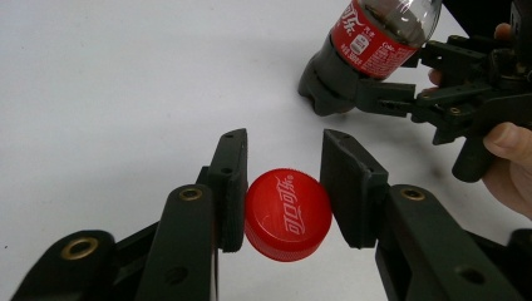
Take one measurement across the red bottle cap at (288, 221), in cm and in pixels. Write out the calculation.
Actual span ≈ 3.0 cm
Endpoints: (288, 168), (288, 261)
Apparent span = 261 − 168 = 93 px
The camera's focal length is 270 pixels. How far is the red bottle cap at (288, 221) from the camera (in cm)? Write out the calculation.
Depth = focal length × actual span / apparent span = 270 × 3.0 / 93 = 8.7 cm
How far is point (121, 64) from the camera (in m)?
0.202
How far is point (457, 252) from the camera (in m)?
0.054
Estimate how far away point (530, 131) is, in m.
0.182
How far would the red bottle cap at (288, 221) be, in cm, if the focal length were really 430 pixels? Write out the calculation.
Depth = focal length × actual span / apparent span = 430 × 3.0 / 93 = 13.9 cm
